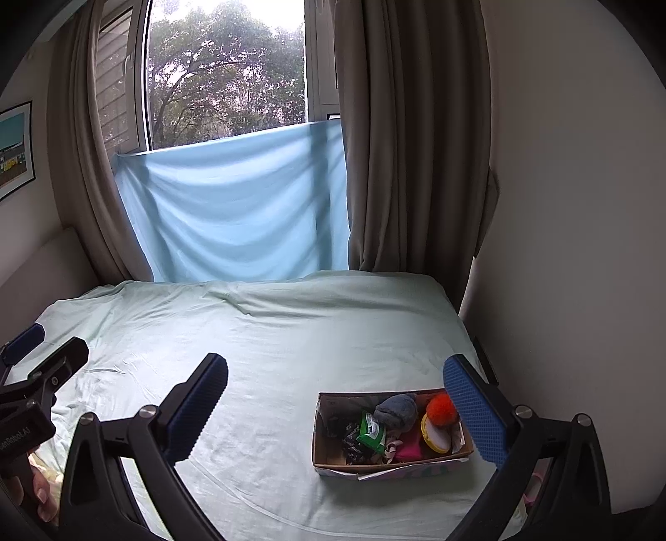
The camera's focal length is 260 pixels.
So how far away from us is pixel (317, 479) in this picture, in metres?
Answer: I'd estimate 0.433 metres.
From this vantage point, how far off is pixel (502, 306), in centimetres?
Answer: Approximately 75.4 centimetres.
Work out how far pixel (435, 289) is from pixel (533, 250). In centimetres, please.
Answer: Somewhere around 40.6 centimetres.
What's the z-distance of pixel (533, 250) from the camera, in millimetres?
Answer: Pixel (533, 250) sits about 567 millimetres away.
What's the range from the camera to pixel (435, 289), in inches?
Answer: I'd say 35.6 inches.
